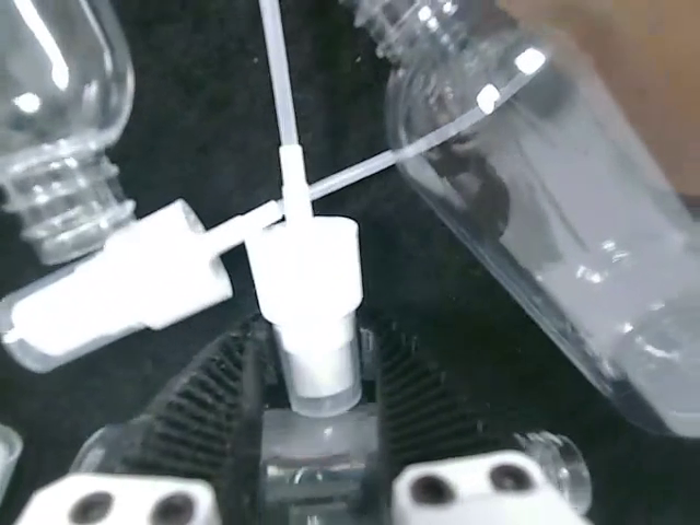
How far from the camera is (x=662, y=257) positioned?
0.427 feet

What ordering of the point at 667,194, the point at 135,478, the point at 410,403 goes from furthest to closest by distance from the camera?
1. the point at 667,194
2. the point at 410,403
3. the point at 135,478

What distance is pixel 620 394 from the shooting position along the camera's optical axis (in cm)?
14.3

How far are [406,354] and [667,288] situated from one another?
2.97 inches

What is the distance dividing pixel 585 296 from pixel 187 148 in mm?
109

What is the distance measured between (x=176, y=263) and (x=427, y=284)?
2.59 inches

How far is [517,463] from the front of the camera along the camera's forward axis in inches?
3.14

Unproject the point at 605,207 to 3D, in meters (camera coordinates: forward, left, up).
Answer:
(0.126, -0.066, 0.012)

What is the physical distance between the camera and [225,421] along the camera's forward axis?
0.095m

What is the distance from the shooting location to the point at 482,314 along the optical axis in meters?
0.139

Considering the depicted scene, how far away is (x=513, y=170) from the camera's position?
121 millimetres

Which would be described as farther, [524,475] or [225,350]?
[225,350]

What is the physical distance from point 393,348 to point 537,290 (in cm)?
4.6

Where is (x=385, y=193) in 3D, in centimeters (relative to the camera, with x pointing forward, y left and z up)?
(12.7, -1.1, 1.6)

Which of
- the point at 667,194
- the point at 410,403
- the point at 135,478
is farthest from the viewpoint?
the point at 667,194

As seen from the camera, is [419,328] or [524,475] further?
[419,328]

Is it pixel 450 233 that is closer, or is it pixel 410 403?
pixel 410 403

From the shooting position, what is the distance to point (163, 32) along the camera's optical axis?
0.113m

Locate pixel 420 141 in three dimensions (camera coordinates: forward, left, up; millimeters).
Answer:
(121, -19, 28)

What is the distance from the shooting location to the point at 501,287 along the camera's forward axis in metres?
0.137

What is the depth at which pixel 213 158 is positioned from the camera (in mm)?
121

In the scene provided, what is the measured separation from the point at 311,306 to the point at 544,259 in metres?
0.063

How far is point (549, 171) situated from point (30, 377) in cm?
14.6
